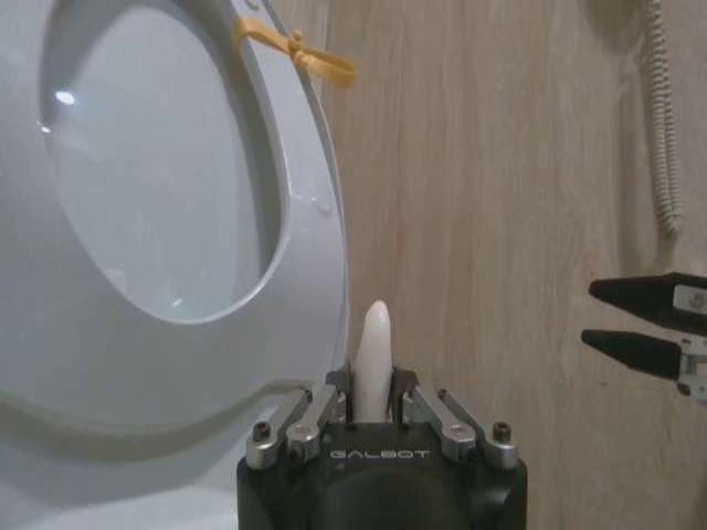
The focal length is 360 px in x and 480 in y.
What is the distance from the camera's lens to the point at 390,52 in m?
0.818

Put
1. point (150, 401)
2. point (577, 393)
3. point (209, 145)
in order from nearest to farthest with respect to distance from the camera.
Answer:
point (150, 401) < point (209, 145) < point (577, 393)

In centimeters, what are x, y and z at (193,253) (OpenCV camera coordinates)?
(-14.8, -1.2, 32.8)

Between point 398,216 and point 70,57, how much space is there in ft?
1.764

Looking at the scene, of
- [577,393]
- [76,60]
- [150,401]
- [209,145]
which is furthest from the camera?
[577,393]

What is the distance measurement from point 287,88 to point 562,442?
497mm

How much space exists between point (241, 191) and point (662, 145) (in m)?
0.537

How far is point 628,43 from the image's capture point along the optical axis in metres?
0.517

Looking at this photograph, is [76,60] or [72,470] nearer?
[72,470]

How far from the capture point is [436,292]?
0.635 m

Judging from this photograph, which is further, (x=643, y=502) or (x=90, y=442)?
(x=643, y=502)

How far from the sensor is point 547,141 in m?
0.560

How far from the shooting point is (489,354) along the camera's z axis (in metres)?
0.557

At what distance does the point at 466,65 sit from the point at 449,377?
44.2 cm

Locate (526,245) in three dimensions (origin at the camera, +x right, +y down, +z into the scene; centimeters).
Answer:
(26.9, -2.9, 55.3)

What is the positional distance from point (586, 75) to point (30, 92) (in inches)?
26.02

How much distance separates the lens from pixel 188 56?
38.3cm

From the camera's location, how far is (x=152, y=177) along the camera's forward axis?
32.3 cm

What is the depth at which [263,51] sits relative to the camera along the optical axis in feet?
1.364

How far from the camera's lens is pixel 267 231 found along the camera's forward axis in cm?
36.9

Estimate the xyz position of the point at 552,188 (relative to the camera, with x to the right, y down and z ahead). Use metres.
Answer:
(0.306, -0.094, 0.543)

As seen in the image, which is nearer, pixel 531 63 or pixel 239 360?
pixel 239 360

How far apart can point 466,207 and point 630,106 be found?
0.251m
